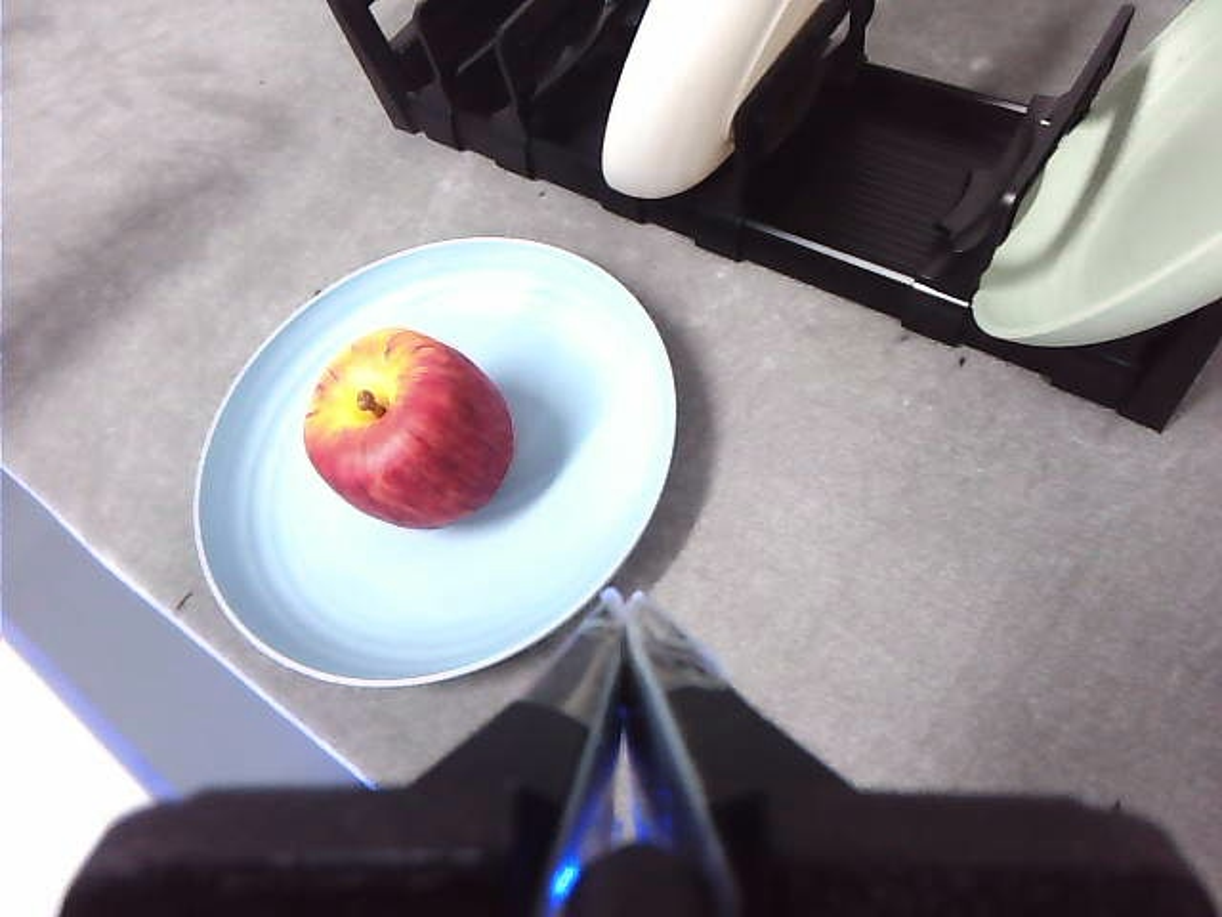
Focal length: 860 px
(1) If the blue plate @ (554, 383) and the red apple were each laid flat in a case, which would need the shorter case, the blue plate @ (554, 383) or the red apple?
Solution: The red apple.
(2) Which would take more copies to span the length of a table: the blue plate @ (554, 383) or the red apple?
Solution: The red apple.
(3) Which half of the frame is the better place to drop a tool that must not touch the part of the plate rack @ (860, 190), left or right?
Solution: Left.
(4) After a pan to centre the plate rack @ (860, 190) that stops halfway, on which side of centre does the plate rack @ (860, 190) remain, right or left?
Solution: Right.
